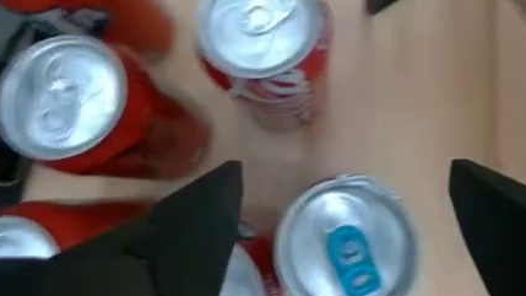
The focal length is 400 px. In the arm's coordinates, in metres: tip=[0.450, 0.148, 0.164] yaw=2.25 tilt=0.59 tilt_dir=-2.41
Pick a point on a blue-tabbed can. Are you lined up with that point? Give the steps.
Blue-tabbed can: pixel (345, 248)
Going straight down, the gripper lands at: (347, 181)
Error right in the picture ≈ -0.002 m
Error up in the picture ≈ -0.024 m
Picture right, in the arm's axes = (cos(yaw), sin(yaw)) = (cos(2.25), sin(2.25)) = (-0.628, 0.778)
Picture up, in the arm's axes = (-sin(yaw), cos(yaw)) = (-0.778, -0.628)
Move = error right * picture right + error up * picture up = -0.002 * (-0.628, 0.778) + (-0.024) * (-0.778, -0.628) = (0.020, 0.014) m
New position = tip + move = (0.450, 0.148) + (0.020, 0.014) = (0.470, 0.162) m
Distance to move = sqrt(0.020^2 + 0.014^2) = 0.024 m
Lined up (within 0.02 m)? 0.024 >= 0.02, so no
